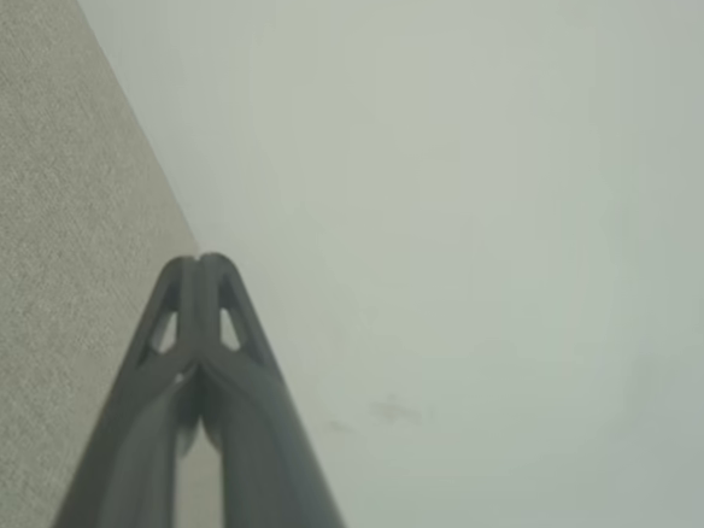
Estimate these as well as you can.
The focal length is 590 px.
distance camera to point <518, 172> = 735 millimetres
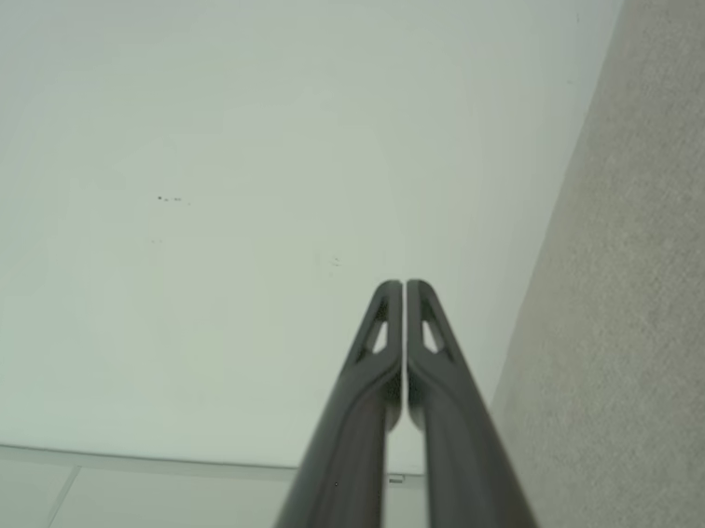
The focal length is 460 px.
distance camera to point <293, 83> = 595 millimetres
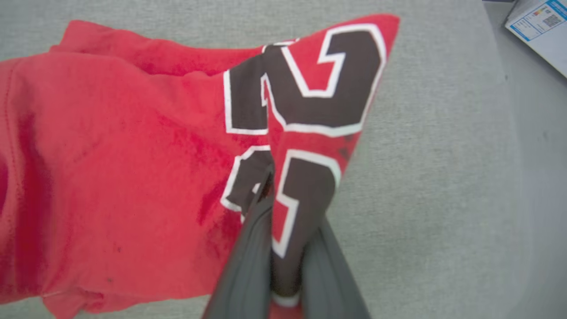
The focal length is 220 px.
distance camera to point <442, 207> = 161 millimetres
